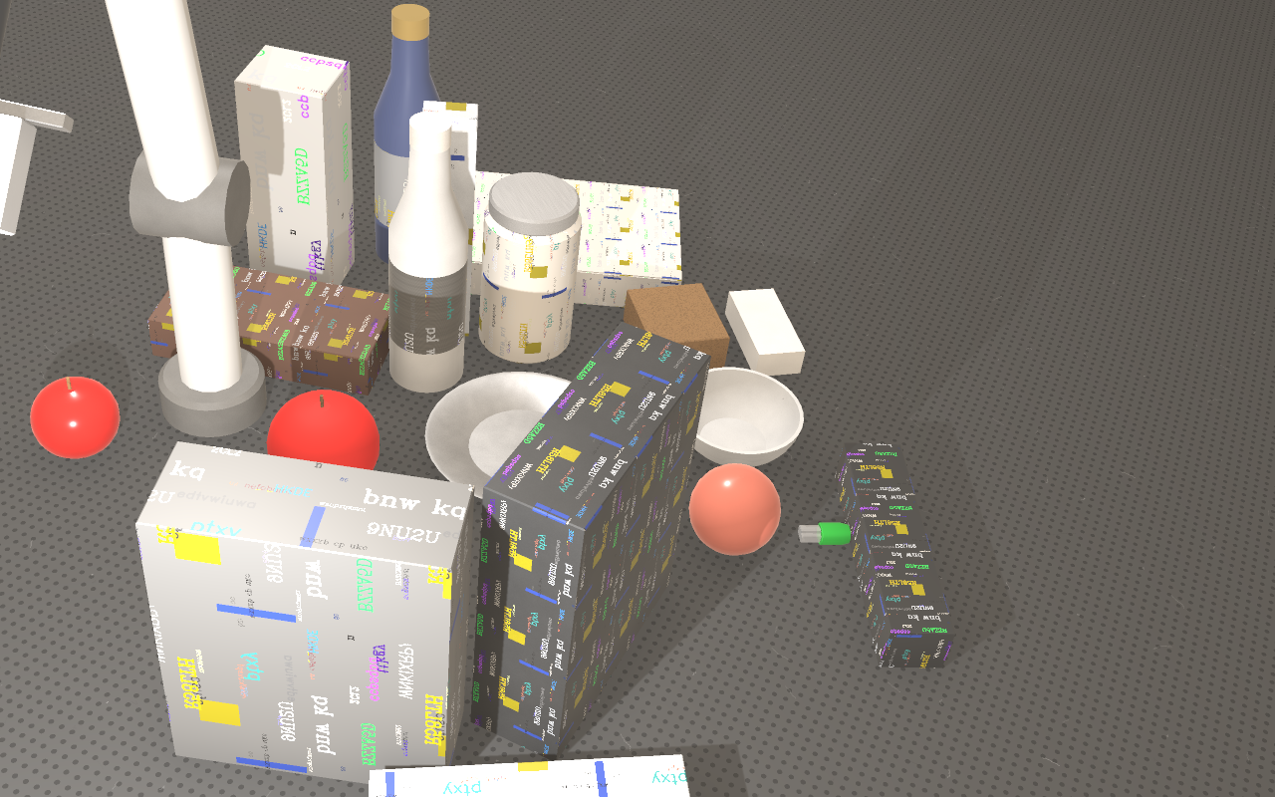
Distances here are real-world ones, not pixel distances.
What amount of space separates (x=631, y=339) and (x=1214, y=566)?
522mm

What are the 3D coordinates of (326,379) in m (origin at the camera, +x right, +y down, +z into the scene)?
(-0.247, -0.015, 1.140)

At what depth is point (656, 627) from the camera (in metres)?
1.00

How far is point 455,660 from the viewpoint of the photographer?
832 mm

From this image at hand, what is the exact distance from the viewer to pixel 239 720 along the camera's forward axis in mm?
851

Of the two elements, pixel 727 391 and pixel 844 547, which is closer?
pixel 844 547

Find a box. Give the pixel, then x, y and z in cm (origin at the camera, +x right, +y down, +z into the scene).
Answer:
(298,163), at (-26.9, -18.6, 114.2)

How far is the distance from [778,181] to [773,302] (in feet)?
0.78

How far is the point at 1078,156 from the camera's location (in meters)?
1.55

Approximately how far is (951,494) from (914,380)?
138 millimetres

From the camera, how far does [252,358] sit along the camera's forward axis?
111.1cm

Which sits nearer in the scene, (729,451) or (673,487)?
(673,487)

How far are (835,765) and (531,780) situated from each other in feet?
0.68

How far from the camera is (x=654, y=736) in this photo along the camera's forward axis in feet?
3.06

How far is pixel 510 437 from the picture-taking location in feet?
3.68

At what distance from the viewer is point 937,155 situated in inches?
59.98

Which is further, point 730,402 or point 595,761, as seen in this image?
point 730,402

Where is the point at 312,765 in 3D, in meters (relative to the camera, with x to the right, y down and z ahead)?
(-0.198, 0.223, 0.874)
